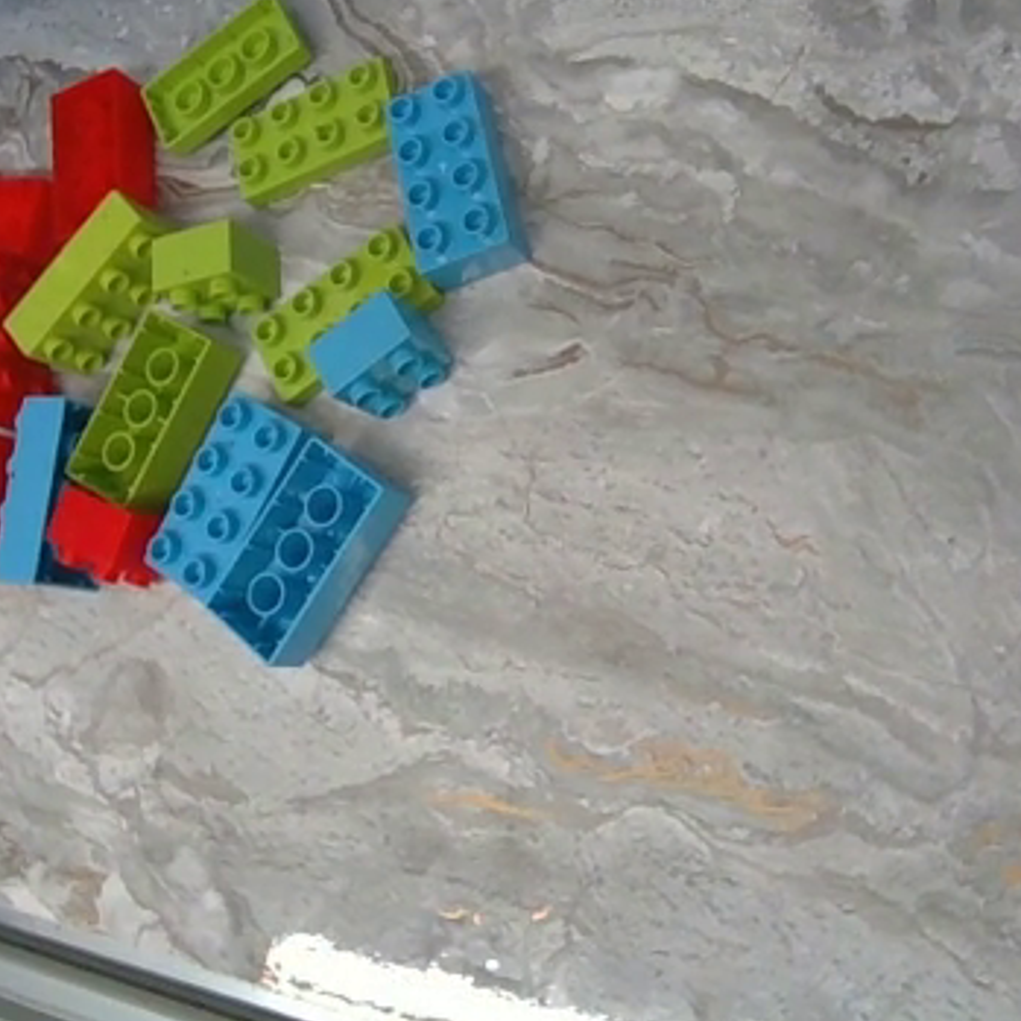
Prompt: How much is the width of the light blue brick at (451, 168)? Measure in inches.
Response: 1.3in

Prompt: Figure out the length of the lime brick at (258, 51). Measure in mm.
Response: 65mm

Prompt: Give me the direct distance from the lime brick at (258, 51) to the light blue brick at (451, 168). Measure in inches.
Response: 4.4in

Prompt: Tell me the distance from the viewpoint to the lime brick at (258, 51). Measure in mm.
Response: 423mm

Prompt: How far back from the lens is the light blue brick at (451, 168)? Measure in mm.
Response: 359mm

